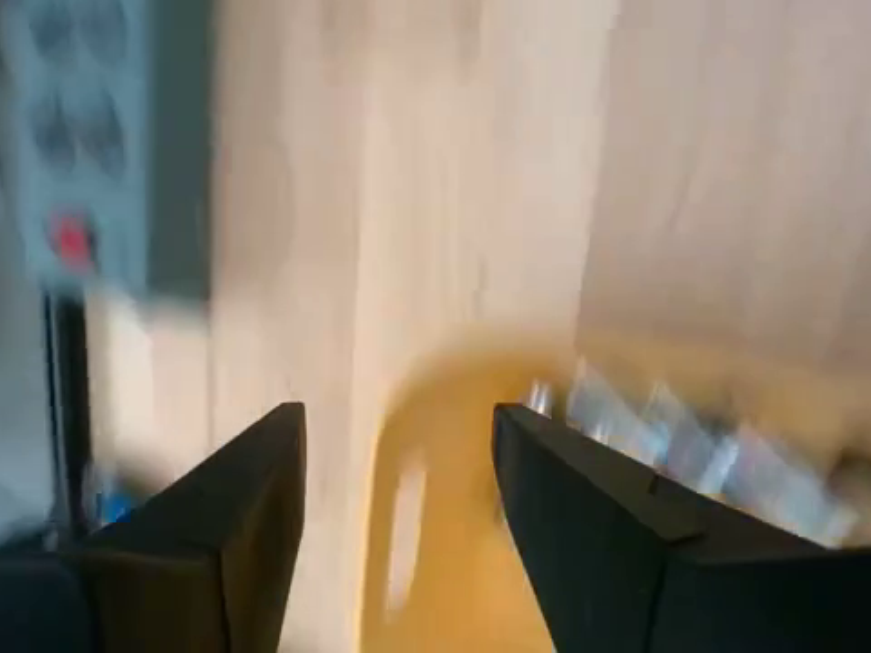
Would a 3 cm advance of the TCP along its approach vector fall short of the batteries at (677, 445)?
Yes
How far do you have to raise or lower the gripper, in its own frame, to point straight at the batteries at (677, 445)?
Just 4.2 cm down.
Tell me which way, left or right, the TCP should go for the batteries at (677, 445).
Right, that's it.
